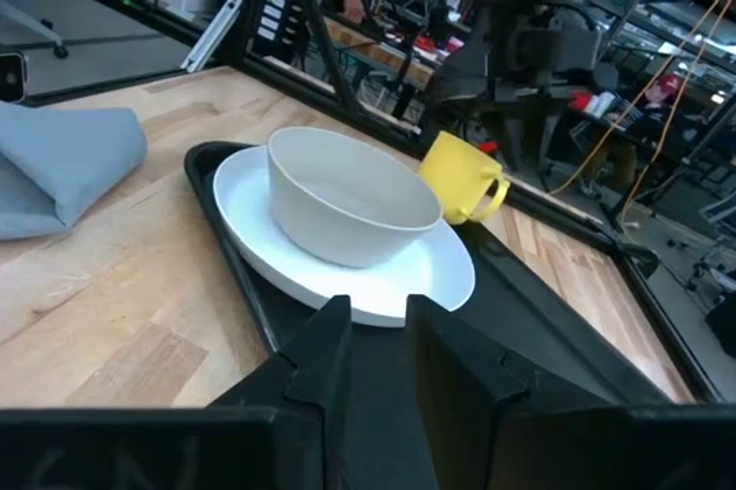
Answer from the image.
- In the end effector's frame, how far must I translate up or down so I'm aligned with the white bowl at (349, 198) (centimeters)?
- down: 7.0 centimeters
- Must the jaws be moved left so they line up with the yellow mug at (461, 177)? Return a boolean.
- false
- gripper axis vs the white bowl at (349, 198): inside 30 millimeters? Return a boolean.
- false
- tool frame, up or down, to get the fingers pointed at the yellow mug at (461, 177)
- down
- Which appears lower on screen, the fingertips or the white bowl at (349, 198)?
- the fingertips
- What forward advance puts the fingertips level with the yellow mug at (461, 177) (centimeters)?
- 41.6 centimeters
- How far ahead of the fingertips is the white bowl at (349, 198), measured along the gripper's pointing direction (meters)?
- 0.369 meters
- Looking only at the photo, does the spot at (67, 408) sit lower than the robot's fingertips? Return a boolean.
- true
